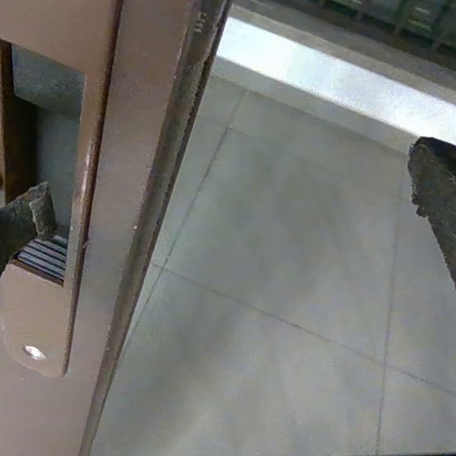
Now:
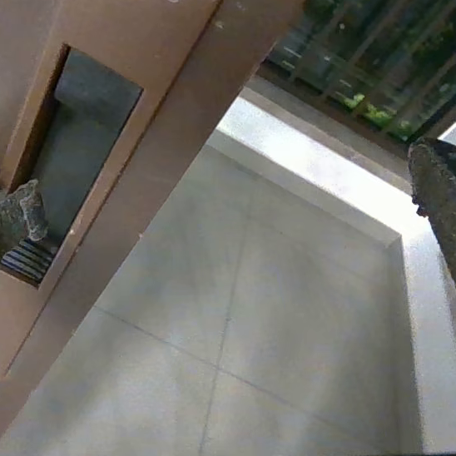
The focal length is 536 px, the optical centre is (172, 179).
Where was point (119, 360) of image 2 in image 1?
[279, 357]
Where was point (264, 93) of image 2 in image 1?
[402, 65]
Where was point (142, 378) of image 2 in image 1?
[305, 374]
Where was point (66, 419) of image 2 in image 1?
[234, 416]
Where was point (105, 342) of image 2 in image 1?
[263, 339]
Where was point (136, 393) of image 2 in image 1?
[301, 389]
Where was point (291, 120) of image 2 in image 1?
[439, 89]
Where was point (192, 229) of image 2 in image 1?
[340, 217]
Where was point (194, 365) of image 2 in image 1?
[357, 360]
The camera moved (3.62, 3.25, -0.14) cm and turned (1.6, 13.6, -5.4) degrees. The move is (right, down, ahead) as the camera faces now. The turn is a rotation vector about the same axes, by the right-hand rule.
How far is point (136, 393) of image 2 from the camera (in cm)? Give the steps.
In image 1: (301, 389)
Lens distortion: small
Without the rotation = (301, 389) rotated by (-1.6, -13.6, 5.4) degrees = (152, 406)
Disparity in x = 152 - 136 = 16 px
Pixels from centre = 152 - 172 = -20 px
Depth = (focal length · move right - pixels from centre · move ahead) / disparity = (536 · 3.62 - (-20) · (-0.14)) / 16 = (1940.32 - 2.8) / 16 = 1937.52 / 16 = 121.1 cm
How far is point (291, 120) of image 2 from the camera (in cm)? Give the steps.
In image 1: (439, 89)
Lens distortion: small
Without the rotation = (439, 89) rotated by (-1.6, -13.6, 5.4) degrees = (300, 129)
Disparity in x = 300 - 291 = 9 px, too small to triangulate
Estimated depth ≈ 182.9 cm
